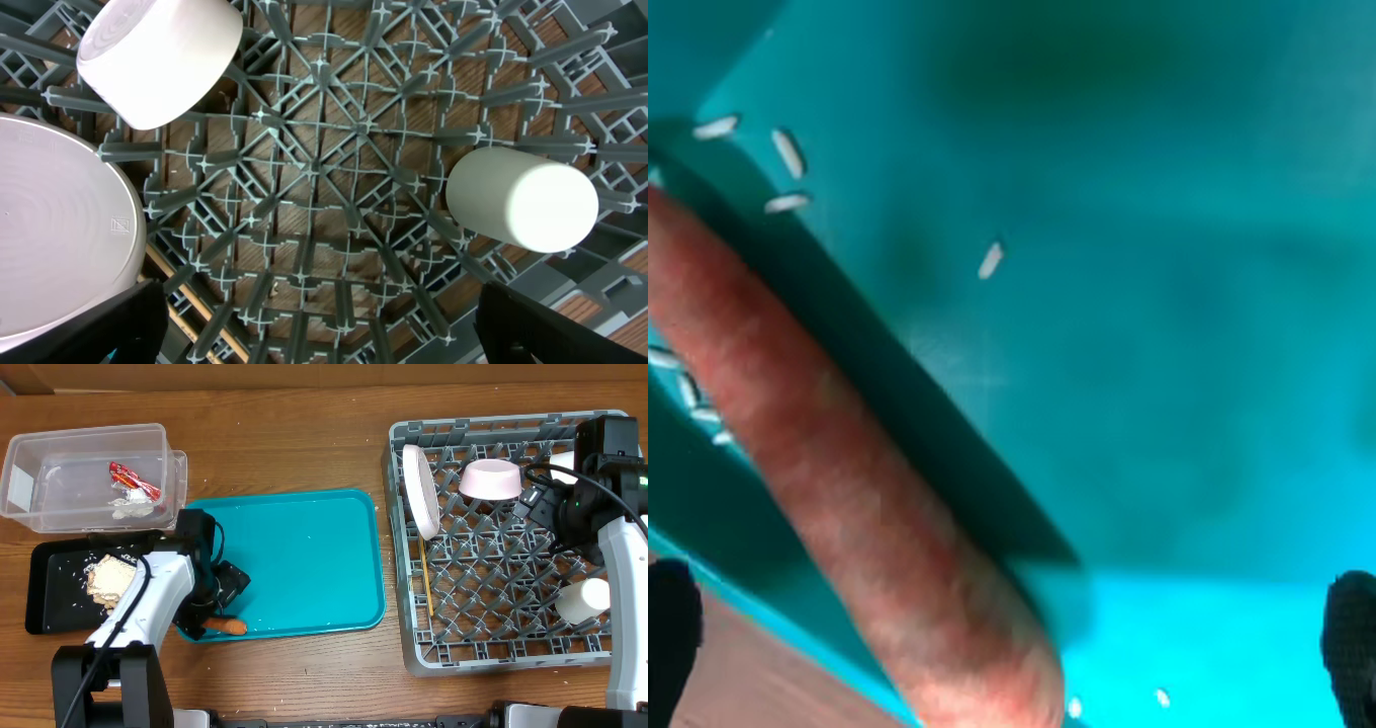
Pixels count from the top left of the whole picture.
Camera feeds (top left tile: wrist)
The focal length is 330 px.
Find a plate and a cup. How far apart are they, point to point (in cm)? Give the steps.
Plate: at (56, 232), depth ≈ 22.2 cm
Cup: at (521, 197), depth ≈ 20.6 cm
Offset across the image ≈ 30.9 cm
Depth offset = 22.2 - 20.6 = 1.6 cm
Straight-line distance = sqrt(offset across the image^2 + depth offset^2) = sqrt(30.9^2 + 1.6^2) = 30.9 cm
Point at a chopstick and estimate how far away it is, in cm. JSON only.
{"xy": [203, 309], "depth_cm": 30.8}
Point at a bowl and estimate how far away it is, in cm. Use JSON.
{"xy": [157, 56], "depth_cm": 19.5}
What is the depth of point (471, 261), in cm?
28.6
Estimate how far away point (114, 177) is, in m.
0.269
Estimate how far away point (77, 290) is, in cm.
21.1
